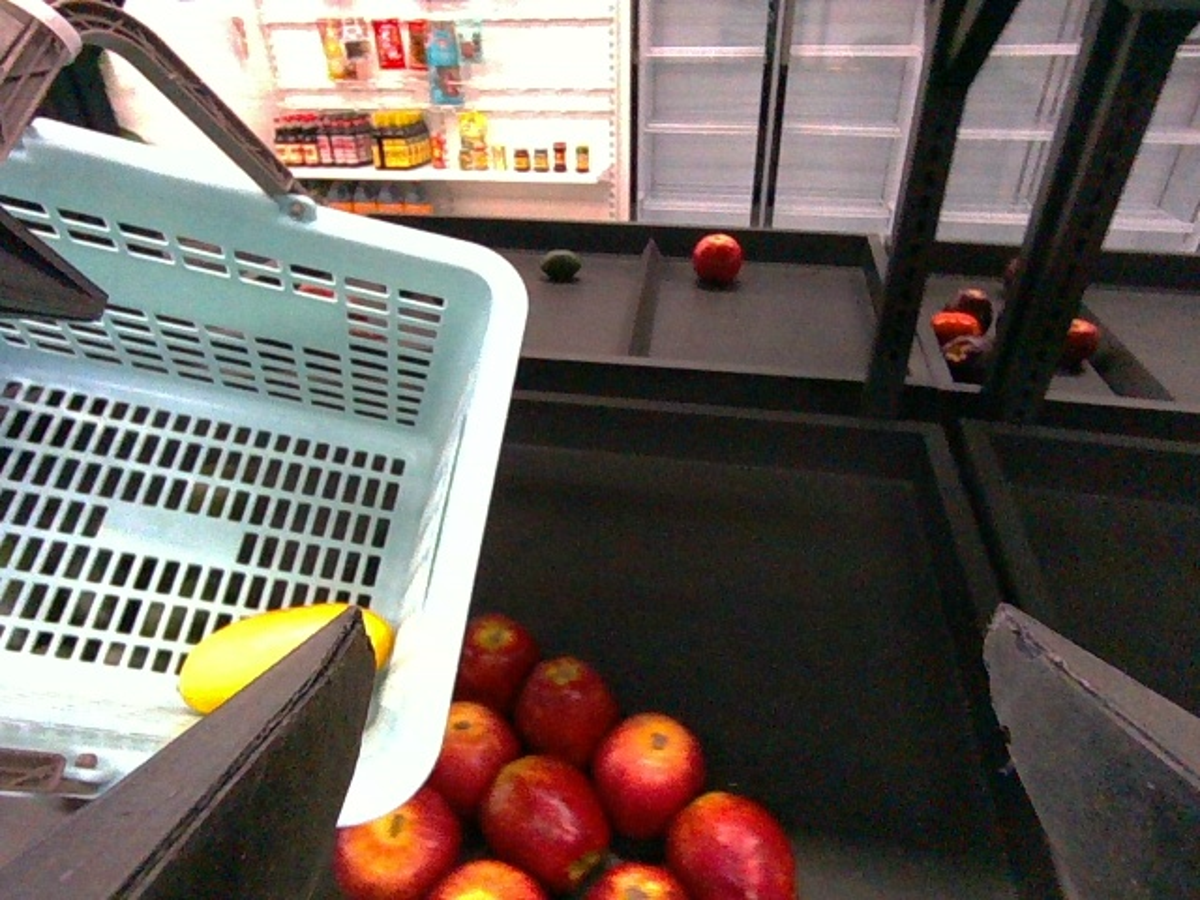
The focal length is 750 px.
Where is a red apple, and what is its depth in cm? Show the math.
Location: (563, 709)
Edges: (523, 684), (606, 735)
Size in pixels = sqrt((606 - 523)^2 + (735 - 684)^2) = 97 px
Real size ≈ 7.0 cm
Depth = focal length * real size / size in pixels = 750 * 7.0 / 97 = 54.1 cm
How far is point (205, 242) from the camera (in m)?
0.407
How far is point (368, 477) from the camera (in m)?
0.524
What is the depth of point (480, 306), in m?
0.412
